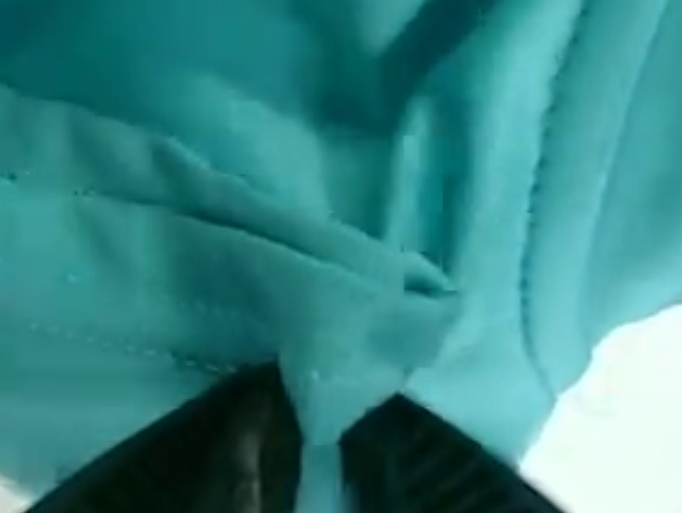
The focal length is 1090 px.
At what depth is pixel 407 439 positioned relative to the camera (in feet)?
0.407

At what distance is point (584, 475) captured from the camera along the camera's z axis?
193 mm

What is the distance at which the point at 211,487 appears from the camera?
112 mm

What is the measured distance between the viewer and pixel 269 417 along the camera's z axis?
12.6cm

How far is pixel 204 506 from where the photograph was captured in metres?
0.109

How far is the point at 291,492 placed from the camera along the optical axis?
13.0cm

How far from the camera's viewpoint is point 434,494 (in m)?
0.113

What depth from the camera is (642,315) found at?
0.588 feet
